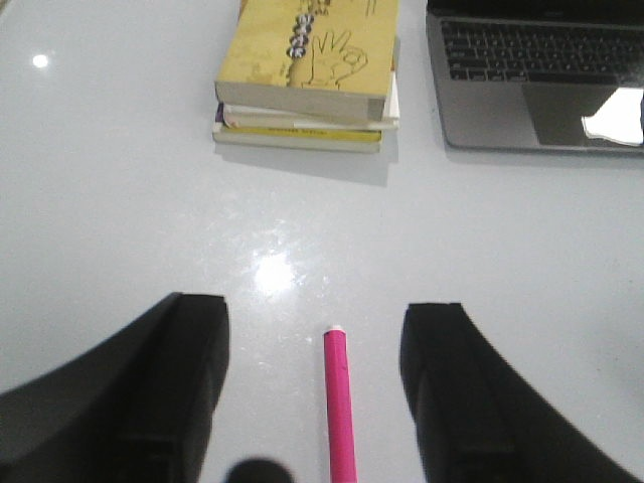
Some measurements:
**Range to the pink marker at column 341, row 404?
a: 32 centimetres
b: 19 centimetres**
a

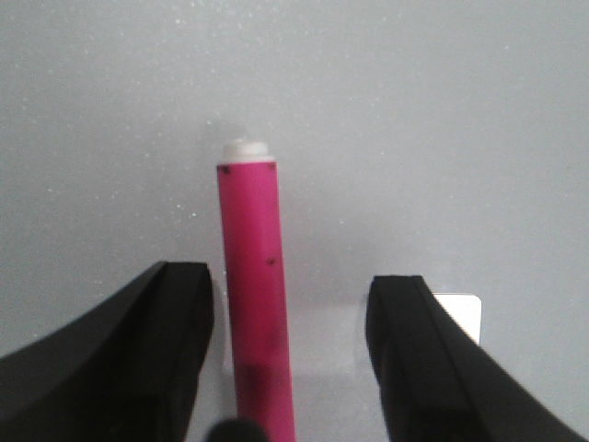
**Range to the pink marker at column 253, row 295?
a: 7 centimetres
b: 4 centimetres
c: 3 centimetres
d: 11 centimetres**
d

